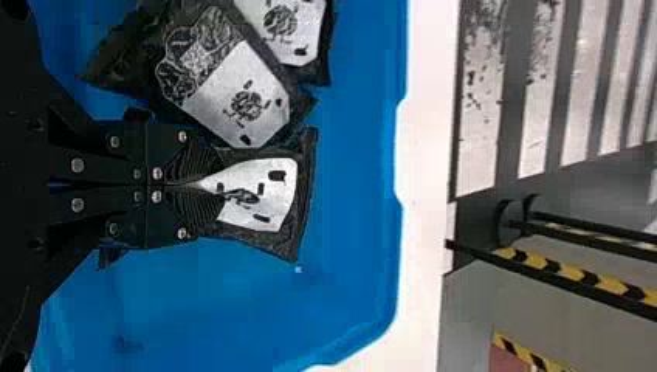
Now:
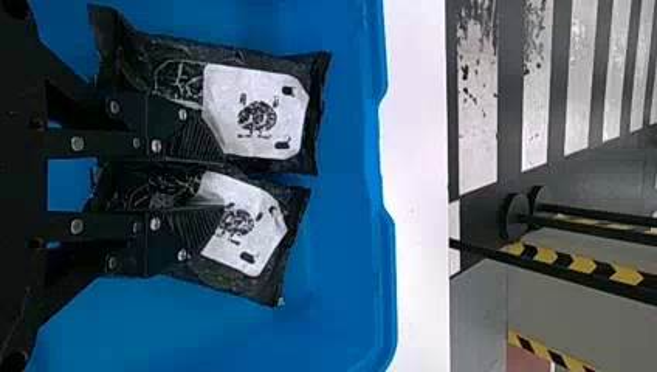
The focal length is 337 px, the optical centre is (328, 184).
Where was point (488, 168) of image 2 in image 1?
[486, 172]
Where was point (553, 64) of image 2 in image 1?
[558, 76]
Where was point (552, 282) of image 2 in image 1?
[540, 287]
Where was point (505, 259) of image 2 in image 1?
[497, 262]
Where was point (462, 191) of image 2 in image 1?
[459, 193]
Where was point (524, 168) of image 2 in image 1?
[521, 175]
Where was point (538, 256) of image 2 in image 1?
[528, 261]
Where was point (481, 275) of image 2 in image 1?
[472, 276]
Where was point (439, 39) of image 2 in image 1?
[450, 49]
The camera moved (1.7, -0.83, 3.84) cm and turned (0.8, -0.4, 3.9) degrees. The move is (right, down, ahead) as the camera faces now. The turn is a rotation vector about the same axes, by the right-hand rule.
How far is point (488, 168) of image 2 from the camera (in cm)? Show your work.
Same point in image 1: (486, 172)
Lens distortion: small
Corrected for the turn = (486, 172) rotated by (-0.8, 0.4, -3.9) degrees = (488, 166)
Disparity in y = 166 - 168 = -2 px, too small to triangulate
Estimated depth ~ 193.3 cm
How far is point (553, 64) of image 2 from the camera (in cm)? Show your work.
Same point in image 1: (558, 76)
Lens distortion: small
Corrected for the turn = (558, 76) rotated by (-0.8, 0.4, -3.9) degrees = (553, 65)
Disparity in y = 65 - 64 = 1 px, too small to triangulate
Estimated depth ~ 231.7 cm
